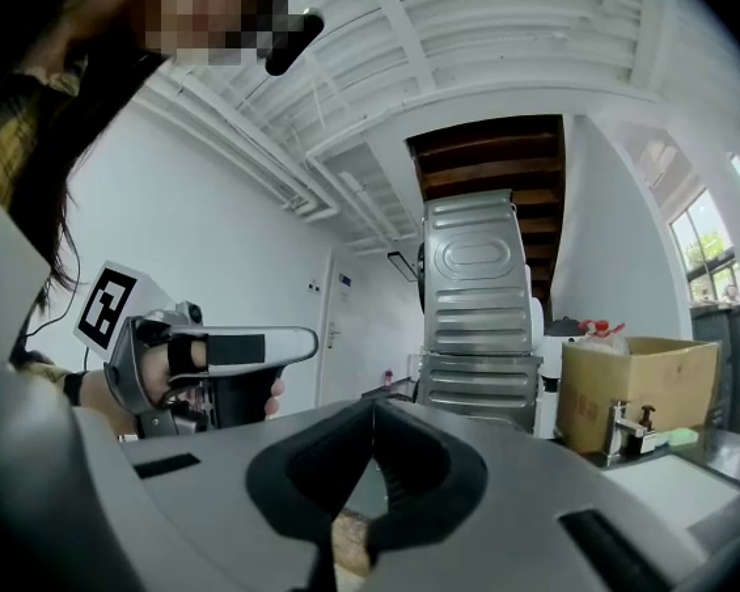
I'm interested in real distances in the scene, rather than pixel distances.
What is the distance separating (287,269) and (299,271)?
0.152m

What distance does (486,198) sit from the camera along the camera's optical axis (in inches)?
34.39

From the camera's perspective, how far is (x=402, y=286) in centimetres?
448.6

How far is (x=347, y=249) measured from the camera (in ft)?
9.317

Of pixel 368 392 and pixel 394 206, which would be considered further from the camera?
pixel 368 392

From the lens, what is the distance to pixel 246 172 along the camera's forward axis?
1.412 m

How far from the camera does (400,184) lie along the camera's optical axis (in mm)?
1678

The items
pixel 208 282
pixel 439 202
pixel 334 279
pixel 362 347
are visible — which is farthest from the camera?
pixel 362 347

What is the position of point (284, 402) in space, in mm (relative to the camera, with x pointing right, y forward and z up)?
(-847, 1729, -1045)

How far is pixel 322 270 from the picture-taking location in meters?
2.379

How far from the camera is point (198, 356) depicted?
0.103 m

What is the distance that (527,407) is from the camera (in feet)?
1.930

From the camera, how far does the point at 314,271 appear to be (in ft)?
7.431

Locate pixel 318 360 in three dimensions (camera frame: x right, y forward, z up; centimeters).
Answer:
(-59.6, 219.8, -75.0)

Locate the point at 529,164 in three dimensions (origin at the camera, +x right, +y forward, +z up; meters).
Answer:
(1.275, 1.152, 1.080)

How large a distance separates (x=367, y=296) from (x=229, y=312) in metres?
2.100

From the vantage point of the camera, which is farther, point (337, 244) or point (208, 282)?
point (337, 244)

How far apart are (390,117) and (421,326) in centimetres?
449.5

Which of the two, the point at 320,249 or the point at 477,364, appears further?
the point at 320,249

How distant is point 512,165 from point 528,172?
13.9 cm

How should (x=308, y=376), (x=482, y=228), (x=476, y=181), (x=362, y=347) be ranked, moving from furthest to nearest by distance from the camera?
(x=362, y=347) > (x=308, y=376) > (x=476, y=181) > (x=482, y=228)

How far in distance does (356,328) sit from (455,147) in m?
2.462

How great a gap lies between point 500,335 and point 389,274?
3.270 m
